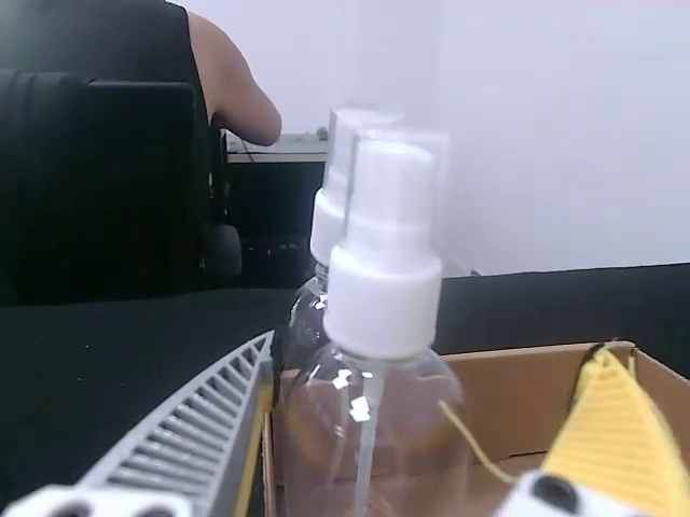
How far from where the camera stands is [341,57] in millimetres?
1714

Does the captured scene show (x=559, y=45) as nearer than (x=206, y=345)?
No

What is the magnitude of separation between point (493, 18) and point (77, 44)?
3.549 ft

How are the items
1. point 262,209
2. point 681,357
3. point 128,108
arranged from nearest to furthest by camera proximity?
point 681,357 < point 128,108 < point 262,209

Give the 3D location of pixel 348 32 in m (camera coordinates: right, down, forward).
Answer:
(0.055, -0.756, 1.693)

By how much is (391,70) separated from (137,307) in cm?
154.4

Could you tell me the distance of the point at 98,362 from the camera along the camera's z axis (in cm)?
30.0

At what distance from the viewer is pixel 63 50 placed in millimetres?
562

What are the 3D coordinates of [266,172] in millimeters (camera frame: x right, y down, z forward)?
(-208, -251, 1547)

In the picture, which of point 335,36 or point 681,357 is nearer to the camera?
point 681,357

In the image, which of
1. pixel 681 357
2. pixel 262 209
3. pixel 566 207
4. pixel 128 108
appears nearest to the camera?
pixel 681 357

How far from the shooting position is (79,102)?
0.476 meters

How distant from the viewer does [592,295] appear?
0.382 meters

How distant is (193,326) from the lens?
0.348 meters

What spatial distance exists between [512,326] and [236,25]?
5.362 feet

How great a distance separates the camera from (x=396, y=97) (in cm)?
173.4

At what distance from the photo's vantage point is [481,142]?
137.3 cm

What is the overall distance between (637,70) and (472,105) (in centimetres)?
61.1

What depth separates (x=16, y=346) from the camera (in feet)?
1.032

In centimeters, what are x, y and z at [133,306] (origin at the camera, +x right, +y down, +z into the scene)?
(-15.2, 4.1, 37.6)

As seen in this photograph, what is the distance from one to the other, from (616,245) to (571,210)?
0.453 feet

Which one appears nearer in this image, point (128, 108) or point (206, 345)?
point (206, 345)

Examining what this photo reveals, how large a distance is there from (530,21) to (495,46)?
0.163 m
